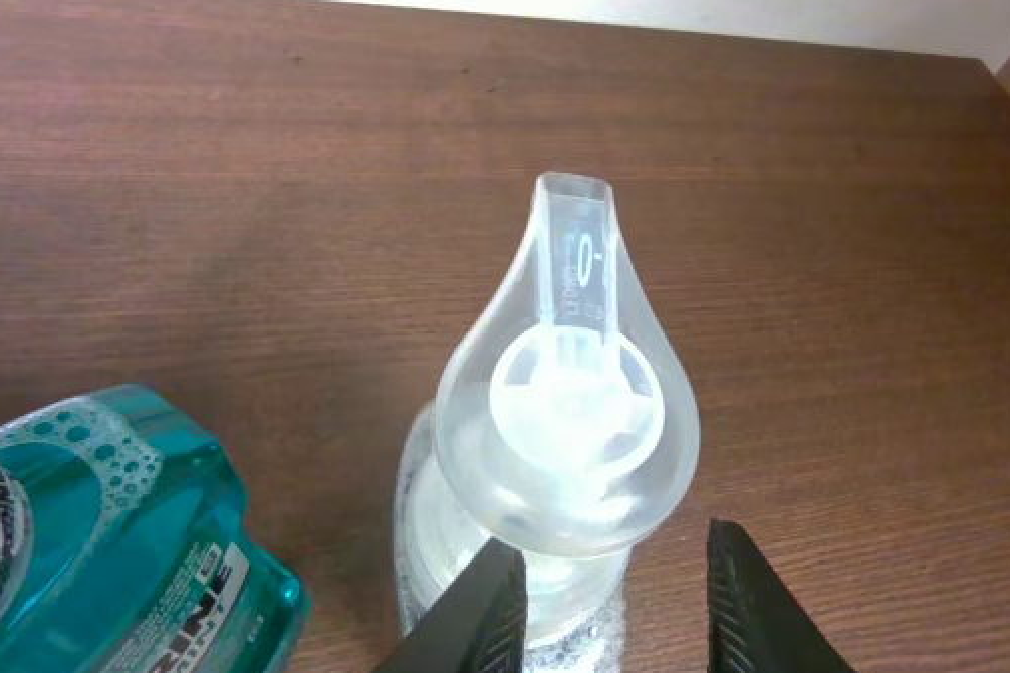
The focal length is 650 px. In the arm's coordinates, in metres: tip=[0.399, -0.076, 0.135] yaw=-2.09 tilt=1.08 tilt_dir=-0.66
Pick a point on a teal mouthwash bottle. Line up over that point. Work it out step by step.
Teal mouthwash bottle: pixel (103, 549)
Where the gripper would land: below the image
Error right in the image ≈ -0.069 m
Error up in the image ≈ 0.000 m
Image right, in the arm's axes = (cos(yaw), sin(yaw)) = (cos(-2.09), sin(-2.09)) = (-0.496, -0.868)
Image up, in the arm's axes = (-sin(yaw), cos(yaw)) = (0.868, -0.496)
Move = error right × image right + error up × image up = -0.069 × (-0.496, -0.868) + 0.000 × (0.868, -0.496) = (0.034, 0.060) m
New position = tip + move = (0.399, -0.076) + (0.034, 0.060) = (0.433, -0.016) m
Distance to move = √(0.034² + 0.060²) = 0.069 m
Already lined up (within 0.02 m)? 0.069 ≥ 0.02, so no
